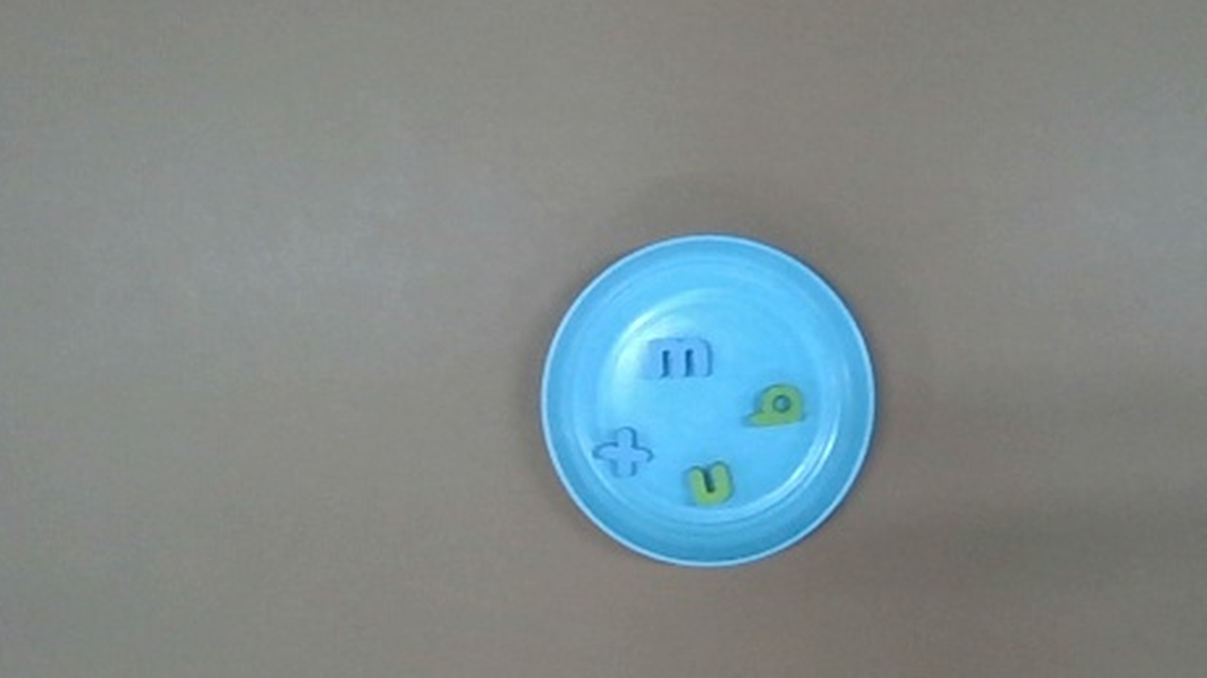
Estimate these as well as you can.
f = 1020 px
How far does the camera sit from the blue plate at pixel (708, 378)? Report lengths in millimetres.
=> Approximately 629 mm.
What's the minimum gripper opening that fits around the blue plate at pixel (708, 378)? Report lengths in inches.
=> I'd say 7.8 in.
